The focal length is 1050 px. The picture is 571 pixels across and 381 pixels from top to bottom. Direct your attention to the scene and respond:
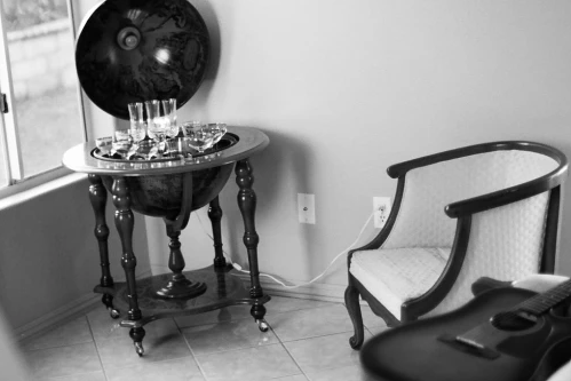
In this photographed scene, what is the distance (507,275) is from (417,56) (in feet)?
3.26

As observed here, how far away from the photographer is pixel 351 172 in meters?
4.10

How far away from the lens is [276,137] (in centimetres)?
424

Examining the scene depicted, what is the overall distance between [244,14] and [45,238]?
46.7 inches

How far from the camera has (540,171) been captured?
351 centimetres

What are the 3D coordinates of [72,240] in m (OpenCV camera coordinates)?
(-0.87, 0.21, 4.31)

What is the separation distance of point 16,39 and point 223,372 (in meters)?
1.52

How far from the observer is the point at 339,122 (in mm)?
4084

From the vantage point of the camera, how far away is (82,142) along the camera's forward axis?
444 centimetres

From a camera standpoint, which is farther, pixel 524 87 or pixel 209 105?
pixel 209 105

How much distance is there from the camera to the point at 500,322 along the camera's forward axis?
2167 millimetres

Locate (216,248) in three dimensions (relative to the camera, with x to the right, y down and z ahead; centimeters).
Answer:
(-28, 24, 432)

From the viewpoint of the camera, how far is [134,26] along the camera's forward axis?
4.09m

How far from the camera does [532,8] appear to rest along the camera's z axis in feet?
11.9

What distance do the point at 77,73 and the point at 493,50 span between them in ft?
5.15

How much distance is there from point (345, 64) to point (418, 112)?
346 mm

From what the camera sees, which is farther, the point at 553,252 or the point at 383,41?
the point at 383,41

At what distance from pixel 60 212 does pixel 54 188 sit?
10 cm

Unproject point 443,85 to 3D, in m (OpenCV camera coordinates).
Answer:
(0.58, -0.39, 3.84)

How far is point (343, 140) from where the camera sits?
4.09 metres

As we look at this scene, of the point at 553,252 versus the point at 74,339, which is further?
the point at 74,339
